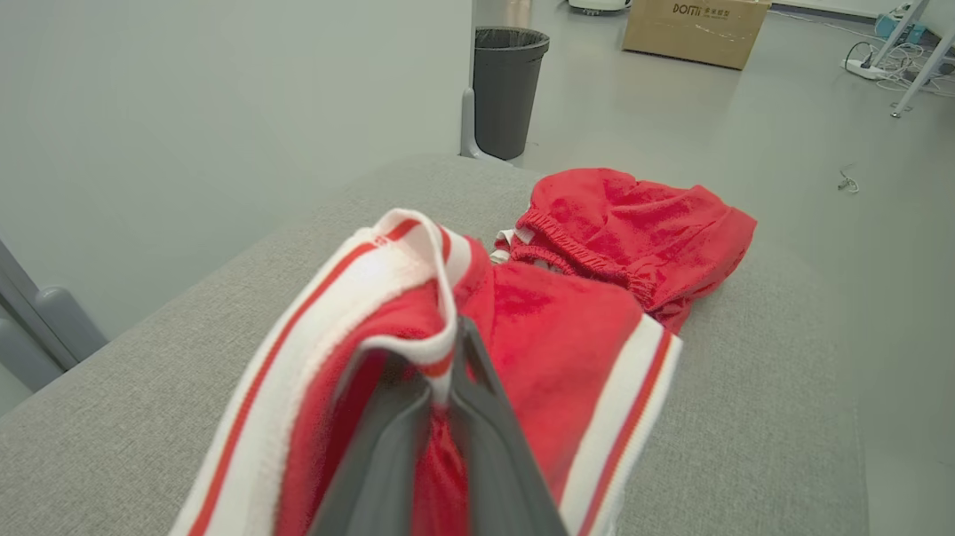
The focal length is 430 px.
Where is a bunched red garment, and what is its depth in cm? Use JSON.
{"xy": [639, 223], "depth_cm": 34.9}
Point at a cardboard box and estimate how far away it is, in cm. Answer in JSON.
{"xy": [697, 30], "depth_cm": 208.9}
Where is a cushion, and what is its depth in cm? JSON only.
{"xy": [763, 497], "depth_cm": 23.8}
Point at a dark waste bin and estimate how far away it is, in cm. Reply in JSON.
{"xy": [509, 89], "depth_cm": 117.4}
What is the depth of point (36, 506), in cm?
21.4
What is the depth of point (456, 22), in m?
0.984
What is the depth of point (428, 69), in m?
0.981
